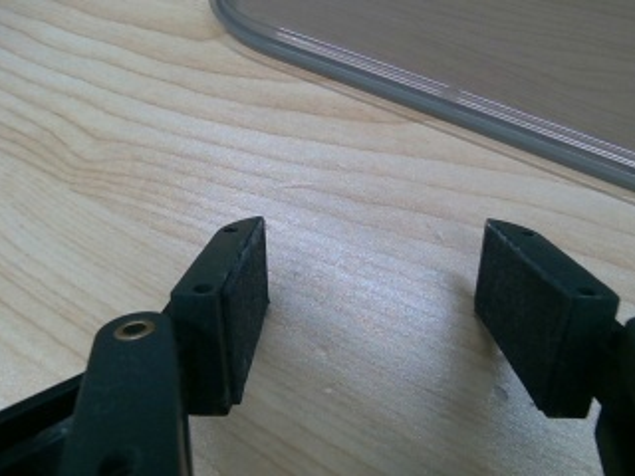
### How far from the camera would you say the point at x=437, y=225 is? Round it. Tell me briefly.
Maybe 12 centimetres.

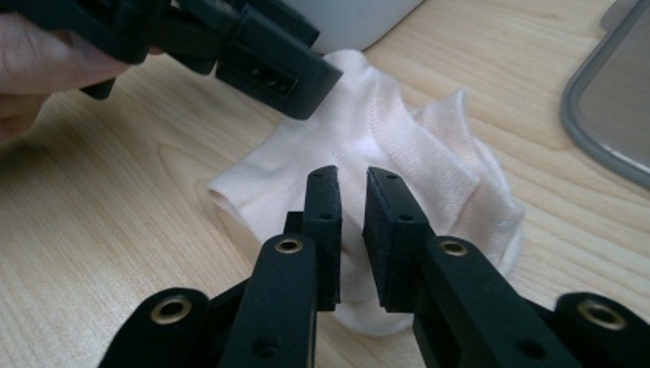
### How far from the camera would you say the point at x=359, y=161 is? Round it. Tell me briefly.
Maybe 12 centimetres.

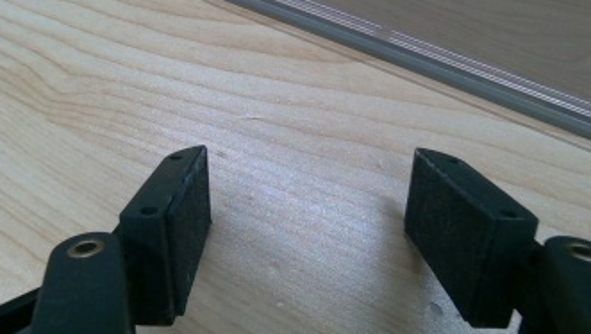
### How far from the camera would you say the point at x=302, y=127 is? Round it. Tell me briefly.
Maybe 12 centimetres.

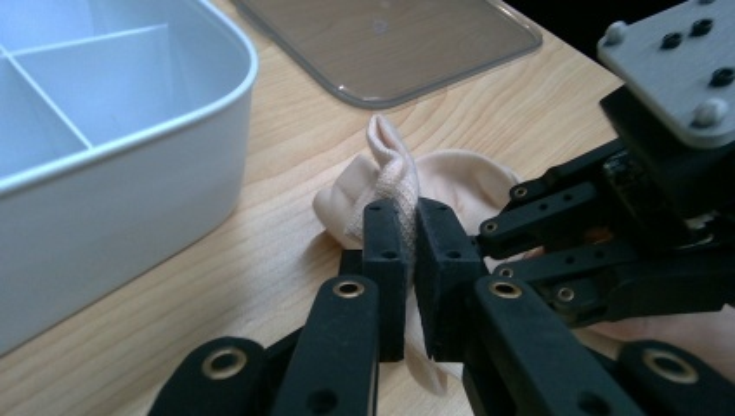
### How far from the camera would you say the point at x=252, y=123 is? Round it. Tell me briefly.
Maybe 23 centimetres.

